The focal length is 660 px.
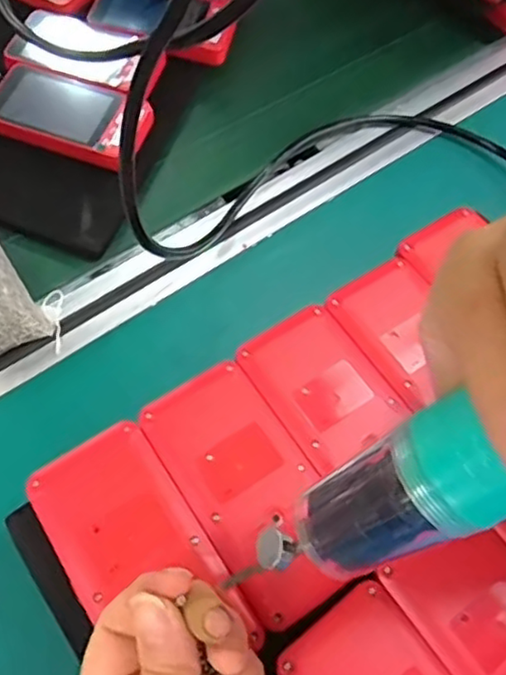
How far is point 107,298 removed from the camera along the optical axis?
17.38 inches

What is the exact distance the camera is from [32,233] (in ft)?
1.483

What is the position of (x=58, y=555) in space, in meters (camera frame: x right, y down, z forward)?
(-0.089, 0.099, 0.300)

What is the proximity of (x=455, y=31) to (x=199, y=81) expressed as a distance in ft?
0.910

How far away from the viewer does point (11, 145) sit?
0.470 m

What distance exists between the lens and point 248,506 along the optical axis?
12.71 inches

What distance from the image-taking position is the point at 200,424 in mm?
336

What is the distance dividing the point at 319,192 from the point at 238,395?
0.228 meters

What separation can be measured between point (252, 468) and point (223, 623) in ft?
0.362

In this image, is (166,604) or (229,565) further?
(229,565)

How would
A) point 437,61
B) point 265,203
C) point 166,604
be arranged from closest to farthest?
point 166,604 → point 265,203 → point 437,61

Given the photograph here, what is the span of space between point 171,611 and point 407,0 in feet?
2.055

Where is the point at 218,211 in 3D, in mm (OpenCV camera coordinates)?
(-27, -95, 491)

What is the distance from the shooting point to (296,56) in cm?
59.9

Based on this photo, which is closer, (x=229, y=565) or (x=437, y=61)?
(x=229, y=565)

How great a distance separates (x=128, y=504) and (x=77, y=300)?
0.575 feet

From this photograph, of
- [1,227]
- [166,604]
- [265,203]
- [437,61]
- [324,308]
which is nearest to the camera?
[166,604]

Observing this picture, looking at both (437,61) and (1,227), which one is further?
(437,61)

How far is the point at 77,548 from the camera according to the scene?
11.88 inches

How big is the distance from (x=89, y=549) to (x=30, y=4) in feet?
1.504

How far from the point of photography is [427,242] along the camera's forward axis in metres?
0.411

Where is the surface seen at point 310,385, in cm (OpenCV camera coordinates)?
(3.0, 2.5, 35.5)

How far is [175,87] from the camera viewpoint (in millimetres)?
523
